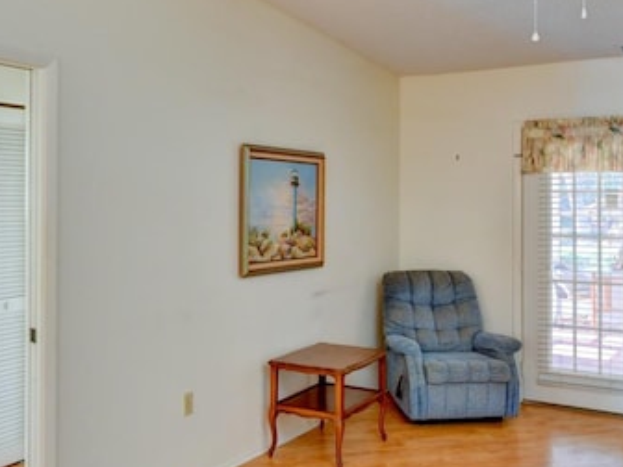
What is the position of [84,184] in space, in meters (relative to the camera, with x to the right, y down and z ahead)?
(-0.96, -0.21, 2.91)

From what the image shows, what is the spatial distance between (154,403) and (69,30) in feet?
5.71

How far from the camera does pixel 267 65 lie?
409 centimetres

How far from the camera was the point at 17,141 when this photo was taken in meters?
3.78

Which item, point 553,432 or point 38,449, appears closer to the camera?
point 38,449

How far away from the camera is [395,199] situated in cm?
569

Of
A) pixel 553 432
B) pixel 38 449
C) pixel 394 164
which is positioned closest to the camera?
pixel 38 449

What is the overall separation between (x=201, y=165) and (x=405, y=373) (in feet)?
6.87

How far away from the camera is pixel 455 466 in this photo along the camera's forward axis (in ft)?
13.1

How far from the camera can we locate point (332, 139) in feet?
15.6

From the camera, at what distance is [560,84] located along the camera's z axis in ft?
16.8

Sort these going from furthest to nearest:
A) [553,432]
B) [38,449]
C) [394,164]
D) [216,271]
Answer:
[394,164] → [553,432] → [216,271] → [38,449]

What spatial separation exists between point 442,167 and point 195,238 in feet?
8.65

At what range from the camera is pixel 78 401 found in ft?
9.64

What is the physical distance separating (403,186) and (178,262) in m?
2.72

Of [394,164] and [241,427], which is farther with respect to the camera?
[394,164]

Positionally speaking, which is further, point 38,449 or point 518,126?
point 518,126

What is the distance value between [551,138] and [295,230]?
2074 mm

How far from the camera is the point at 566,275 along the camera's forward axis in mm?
5096

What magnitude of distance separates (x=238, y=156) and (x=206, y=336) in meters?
0.99

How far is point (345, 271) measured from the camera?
196 inches

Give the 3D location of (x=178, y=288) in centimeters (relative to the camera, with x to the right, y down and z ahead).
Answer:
(-66, 27, 347)

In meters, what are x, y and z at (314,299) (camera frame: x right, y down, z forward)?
(0.01, 0.43, 4.61)
